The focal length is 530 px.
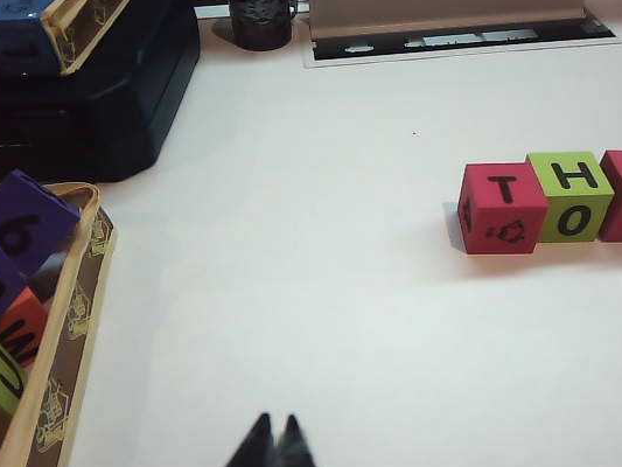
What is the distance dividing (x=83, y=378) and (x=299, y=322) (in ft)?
0.474

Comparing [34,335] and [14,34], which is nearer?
[34,335]

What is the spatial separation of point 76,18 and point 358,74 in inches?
11.76

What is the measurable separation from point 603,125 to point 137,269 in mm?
455

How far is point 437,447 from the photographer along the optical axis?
1.006 ft

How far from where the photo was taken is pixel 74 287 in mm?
358

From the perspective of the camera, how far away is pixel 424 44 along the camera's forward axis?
0.654 m

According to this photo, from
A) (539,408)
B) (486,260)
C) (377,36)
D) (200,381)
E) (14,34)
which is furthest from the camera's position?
(377,36)

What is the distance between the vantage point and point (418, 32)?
678mm

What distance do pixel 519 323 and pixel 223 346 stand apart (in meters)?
0.203

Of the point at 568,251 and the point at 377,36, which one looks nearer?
the point at 568,251

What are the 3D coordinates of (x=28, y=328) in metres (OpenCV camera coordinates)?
(-0.180, 0.061, 0.348)

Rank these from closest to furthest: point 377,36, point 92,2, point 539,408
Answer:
1. point 539,408
2. point 92,2
3. point 377,36

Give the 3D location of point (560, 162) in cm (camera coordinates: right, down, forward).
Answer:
(19.3, -5.5, 40.3)

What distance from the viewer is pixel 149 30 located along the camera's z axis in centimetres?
51.2

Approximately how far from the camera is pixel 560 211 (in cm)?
38.8

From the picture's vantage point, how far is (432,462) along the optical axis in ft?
0.987

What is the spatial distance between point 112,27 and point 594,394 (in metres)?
0.511

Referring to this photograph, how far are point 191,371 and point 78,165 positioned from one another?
0.235 m

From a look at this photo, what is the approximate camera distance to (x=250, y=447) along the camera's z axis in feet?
0.279

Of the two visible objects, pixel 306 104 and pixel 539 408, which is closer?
pixel 539 408

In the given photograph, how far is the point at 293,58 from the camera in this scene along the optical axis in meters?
0.649

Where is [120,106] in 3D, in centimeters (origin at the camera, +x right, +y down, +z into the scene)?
(-16.1, -10.8, 45.5)
